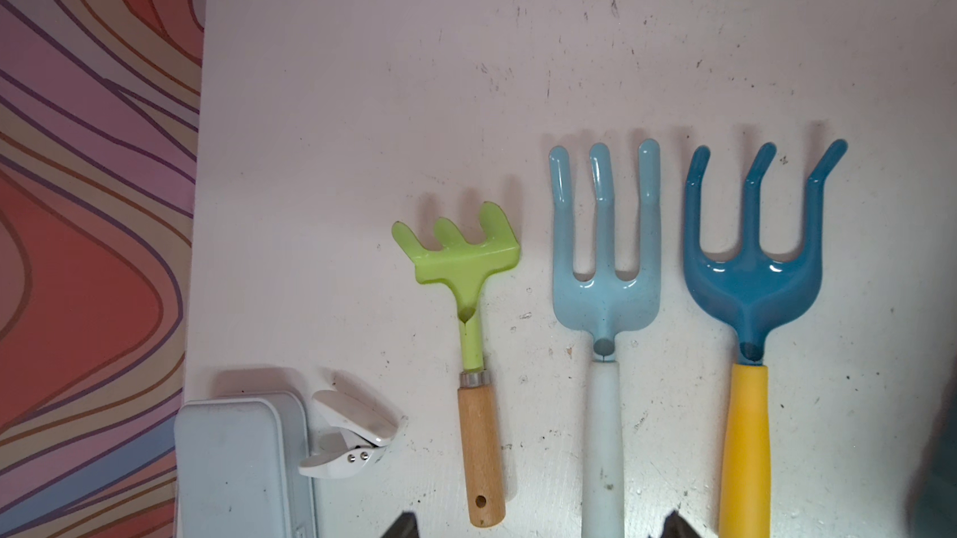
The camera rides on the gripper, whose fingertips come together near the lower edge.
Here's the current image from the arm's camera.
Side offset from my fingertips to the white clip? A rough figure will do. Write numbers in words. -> Eleven centimetres left.
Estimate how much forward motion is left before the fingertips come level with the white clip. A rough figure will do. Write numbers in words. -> Thirteen centimetres.
